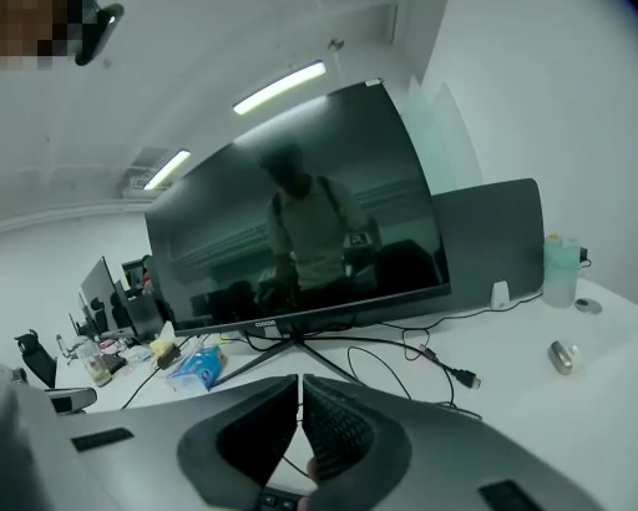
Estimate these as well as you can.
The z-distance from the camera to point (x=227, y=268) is 32.6 cm.
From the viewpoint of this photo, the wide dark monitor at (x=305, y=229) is 28.9 cm away.
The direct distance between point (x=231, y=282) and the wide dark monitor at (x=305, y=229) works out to 17.3 cm.
